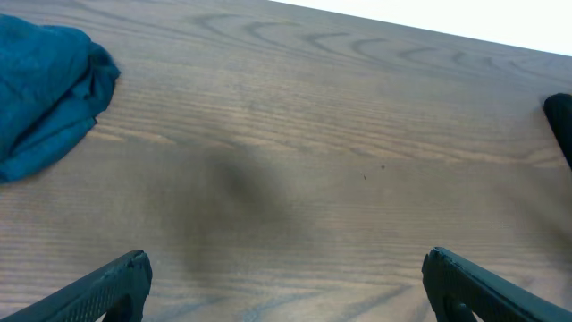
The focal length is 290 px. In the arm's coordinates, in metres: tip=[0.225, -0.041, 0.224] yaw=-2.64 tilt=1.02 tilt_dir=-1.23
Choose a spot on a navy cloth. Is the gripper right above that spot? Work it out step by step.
Navy cloth: pixel (58, 70)
Spot straight below the gripper: (229, 313)
Offset right in the picture: about -0.201 m
Offset up in the picture: about 0.209 m
Picture right, in the arm's axes = (cos(yaw), sin(yaw)) = (cos(-2.64), sin(-2.64)) = (-0.877, -0.481)
Picture up, in the arm's axes = (-sin(yaw), cos(yaw)) = (0.481, -0.877)
Move = offset right * picture right + offset up * picture up = -0.201 * (-0.877, -0.481) + 0.209 * (0.481, -0.877) = (0.277, -0.087) m
Goal = tip + move = (0.225, -0.041) + (0.277, -0.087) = (0.502, -0.128) m
Length of the move = sqrt(0.277^2 + (-0.087)^2) = 0.290 m
Lined up (within 0.02 m)? 0.290 >= 0.02, so no
